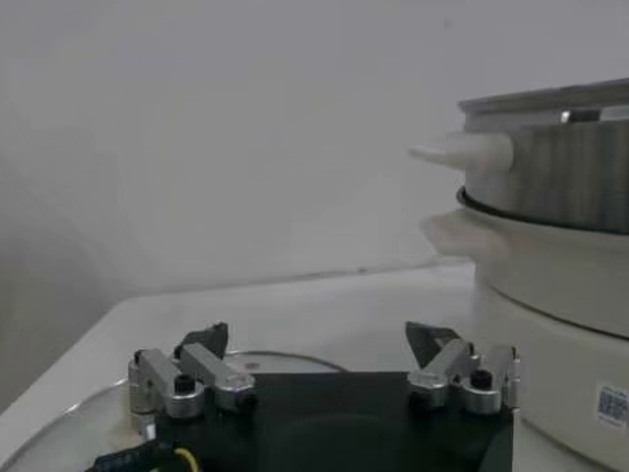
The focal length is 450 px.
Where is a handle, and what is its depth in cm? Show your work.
Pixel: (459, 234)
Edges: (455, 255), (477, 222)
Apparent span = sqrt((477 - 455)^2 + (255 - 222)^2) = 40 px
Physical span: about 2.8 cm
Distance = focal length * physical span / apparent span = 450 * 2.8 / 40 = 31.5 cm
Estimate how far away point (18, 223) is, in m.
0.638
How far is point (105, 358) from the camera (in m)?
0.478
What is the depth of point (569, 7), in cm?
56.3
